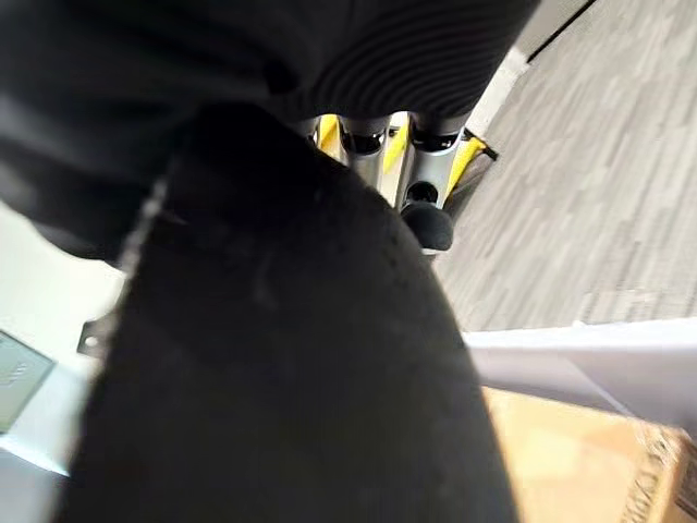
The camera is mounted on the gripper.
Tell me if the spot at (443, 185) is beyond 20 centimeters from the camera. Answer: no
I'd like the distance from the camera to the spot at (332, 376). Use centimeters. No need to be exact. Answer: 5 centimeters
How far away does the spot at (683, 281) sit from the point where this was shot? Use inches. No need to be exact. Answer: 31 inches
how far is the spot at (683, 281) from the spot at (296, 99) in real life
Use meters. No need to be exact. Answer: 1.09 meters
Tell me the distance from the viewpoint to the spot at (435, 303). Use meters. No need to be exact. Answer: 0.06 meters
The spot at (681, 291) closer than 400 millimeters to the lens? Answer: no
